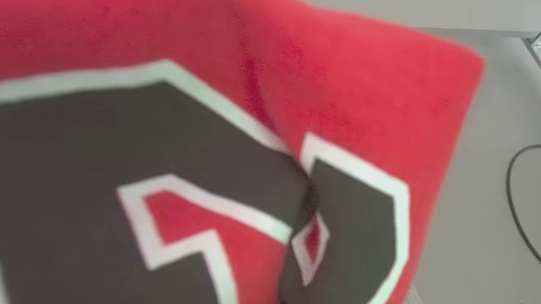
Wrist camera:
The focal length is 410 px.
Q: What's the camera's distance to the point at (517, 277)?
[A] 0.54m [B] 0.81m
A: A
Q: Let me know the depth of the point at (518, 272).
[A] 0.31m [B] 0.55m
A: B
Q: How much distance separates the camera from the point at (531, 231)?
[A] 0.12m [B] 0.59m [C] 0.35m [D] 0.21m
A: B
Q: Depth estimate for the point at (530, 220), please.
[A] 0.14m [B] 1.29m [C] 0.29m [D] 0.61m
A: D
